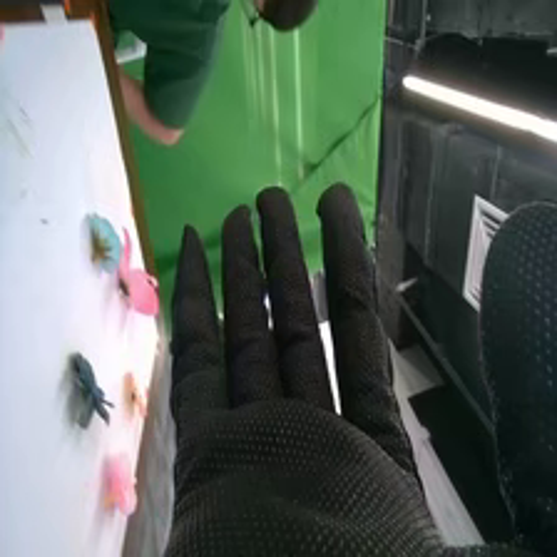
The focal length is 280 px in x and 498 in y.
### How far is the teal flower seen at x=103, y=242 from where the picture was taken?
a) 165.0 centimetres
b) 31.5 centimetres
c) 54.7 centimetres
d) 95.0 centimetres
b

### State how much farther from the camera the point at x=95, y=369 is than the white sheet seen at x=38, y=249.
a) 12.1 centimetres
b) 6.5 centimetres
b

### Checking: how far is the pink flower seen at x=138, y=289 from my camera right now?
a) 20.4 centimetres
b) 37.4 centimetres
b

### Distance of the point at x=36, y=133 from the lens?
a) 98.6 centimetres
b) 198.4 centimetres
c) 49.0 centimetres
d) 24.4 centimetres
d

